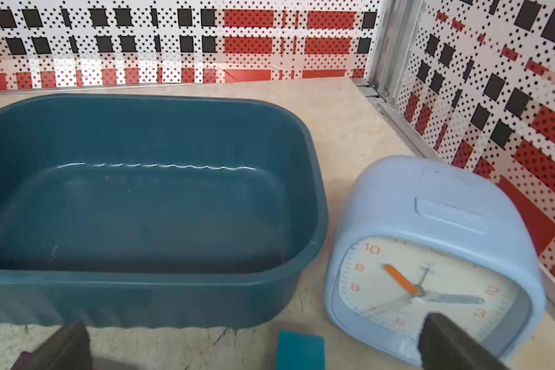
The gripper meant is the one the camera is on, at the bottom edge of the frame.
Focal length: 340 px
1. How far past the fingertips, in the pointing direction, is the dark blue plastic tub at (x=103, y=210), in centimetres?
15.9
2. Please report the left/right offset of the dark blue plastic tub at (x=103, y=210) from the gripper. Give it in centimetres.
left by 11.9
